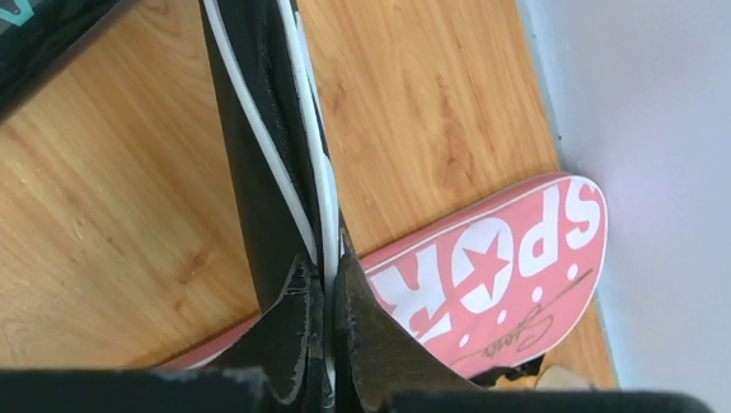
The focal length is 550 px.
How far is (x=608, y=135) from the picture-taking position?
0.65 meters

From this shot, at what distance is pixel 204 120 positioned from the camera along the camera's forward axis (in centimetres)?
39.3

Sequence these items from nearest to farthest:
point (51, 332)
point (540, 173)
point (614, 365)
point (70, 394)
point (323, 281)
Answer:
point (70, 394), point (323, 281), point (51, 332), point (540, 173), point (614, 365)

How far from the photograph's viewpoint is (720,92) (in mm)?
523

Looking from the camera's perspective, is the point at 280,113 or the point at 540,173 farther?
the point at 540,173

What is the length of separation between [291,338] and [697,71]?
22.11 inches

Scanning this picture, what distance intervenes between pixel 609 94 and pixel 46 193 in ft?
1.81

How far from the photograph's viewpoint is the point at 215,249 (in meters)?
0.42

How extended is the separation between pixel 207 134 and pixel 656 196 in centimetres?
52.7

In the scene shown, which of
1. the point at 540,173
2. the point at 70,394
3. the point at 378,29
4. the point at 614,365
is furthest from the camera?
the point at 614,365

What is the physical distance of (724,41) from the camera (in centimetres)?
49.0

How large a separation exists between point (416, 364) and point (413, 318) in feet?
1.57

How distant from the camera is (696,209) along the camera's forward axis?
0.63 m

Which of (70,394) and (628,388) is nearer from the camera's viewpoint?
(70,394)

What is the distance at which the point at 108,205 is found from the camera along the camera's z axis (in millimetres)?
364

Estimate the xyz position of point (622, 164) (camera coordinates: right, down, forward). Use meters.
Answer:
(0.302, -0.050, 0.664)

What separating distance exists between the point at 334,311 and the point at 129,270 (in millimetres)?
324

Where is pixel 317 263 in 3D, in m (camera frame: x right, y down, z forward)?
(-0.012, 0.013, 0.130)

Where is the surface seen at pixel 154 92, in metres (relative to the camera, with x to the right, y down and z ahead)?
(-0.145, -0.078, 0.366)

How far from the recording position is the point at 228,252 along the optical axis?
43.0 centimetres

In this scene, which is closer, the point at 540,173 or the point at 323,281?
the point at 323,281

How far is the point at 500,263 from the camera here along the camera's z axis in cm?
61.0

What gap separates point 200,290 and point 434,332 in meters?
0.25
